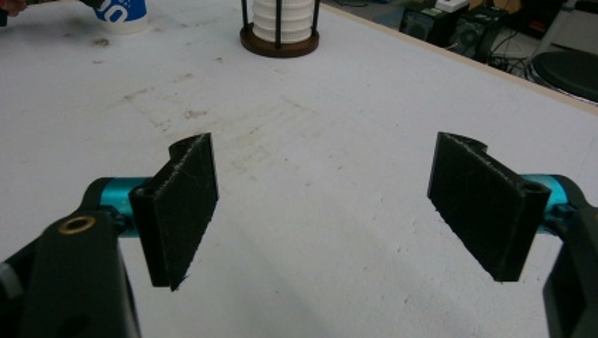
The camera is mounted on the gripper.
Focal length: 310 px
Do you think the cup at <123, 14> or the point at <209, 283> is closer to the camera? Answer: the point at <209, 283>
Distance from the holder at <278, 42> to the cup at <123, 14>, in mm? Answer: 205 millimeters
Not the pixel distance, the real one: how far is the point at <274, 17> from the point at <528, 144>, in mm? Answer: 303 millimeters
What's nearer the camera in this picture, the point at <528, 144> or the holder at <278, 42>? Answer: the point at <528, 144>
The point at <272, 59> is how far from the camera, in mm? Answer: 381 millimeters
